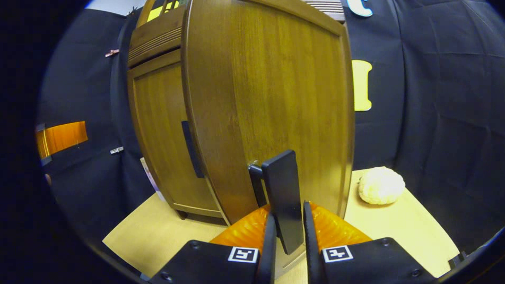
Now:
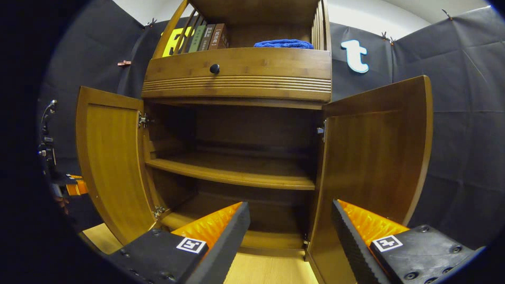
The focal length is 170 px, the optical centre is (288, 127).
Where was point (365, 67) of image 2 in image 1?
[368, 11]
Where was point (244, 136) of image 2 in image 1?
hidden
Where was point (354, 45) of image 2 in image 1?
out of view
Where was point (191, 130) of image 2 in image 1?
hidden
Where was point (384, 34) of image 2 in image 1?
out of view
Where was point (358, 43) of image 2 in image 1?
out of view
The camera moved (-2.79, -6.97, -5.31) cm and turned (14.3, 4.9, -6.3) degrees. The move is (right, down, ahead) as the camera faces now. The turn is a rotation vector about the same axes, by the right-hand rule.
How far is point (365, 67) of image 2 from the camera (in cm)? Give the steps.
In image 1: (368, 11)
Lens distortion: too large to triangulate
Depth ≈ 96.3 cm
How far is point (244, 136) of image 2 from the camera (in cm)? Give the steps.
In image 1: hidden, so can't triangulate
Depth ≈ 71.5 cm
